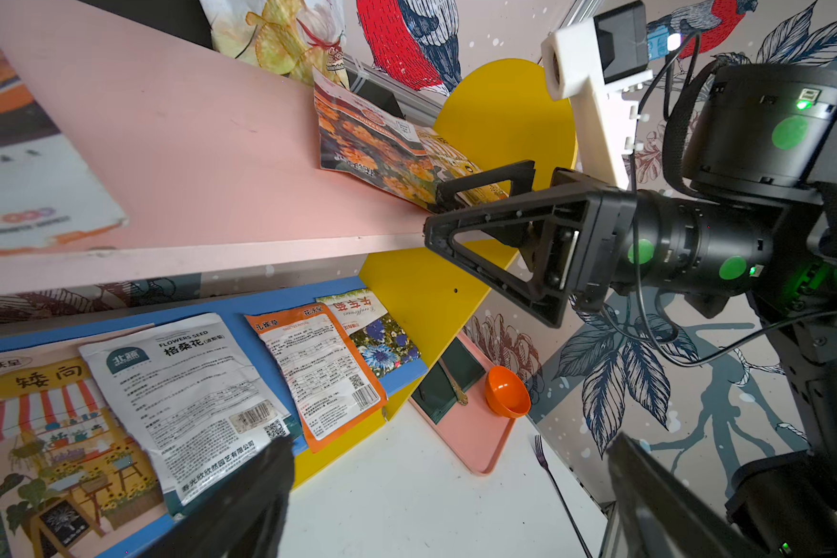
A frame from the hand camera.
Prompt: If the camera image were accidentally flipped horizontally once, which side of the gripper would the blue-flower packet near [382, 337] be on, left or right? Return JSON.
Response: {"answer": "right"}

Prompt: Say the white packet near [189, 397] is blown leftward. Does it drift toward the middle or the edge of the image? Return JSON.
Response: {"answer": "the edge"}

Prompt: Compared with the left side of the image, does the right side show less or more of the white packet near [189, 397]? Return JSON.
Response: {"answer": "less"}

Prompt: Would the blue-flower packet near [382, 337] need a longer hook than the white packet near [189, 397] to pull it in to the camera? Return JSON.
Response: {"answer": "yes"}

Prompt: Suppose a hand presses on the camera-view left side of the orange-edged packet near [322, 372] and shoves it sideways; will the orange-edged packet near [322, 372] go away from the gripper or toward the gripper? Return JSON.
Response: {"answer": "toward the gripper"}

